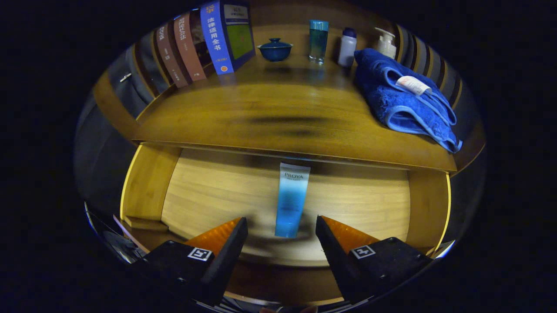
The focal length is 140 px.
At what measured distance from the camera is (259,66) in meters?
0.22

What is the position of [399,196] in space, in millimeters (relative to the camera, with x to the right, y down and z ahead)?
(224, 75, 194)

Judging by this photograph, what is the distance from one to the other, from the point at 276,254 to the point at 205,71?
0.39 m

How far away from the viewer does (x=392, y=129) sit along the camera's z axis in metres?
0.12

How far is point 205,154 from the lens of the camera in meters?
0.25

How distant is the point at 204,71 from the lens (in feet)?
0.63

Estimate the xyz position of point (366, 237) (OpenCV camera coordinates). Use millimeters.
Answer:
(66, 67, 81)

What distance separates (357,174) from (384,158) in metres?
0.12

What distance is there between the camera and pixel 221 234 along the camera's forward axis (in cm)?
9.9

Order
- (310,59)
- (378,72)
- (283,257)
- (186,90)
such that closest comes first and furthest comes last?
(378,72) → (283,257) → (186,90) → (310,59)

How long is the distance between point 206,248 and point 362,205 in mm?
217

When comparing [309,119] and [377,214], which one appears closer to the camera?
[309,119]

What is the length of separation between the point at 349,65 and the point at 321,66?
0.233 ft

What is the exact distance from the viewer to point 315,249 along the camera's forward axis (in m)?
0.17

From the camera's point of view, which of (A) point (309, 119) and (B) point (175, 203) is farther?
(B) point (175, 203)

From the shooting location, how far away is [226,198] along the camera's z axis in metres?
0.21

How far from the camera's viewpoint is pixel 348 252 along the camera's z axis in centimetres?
6.5
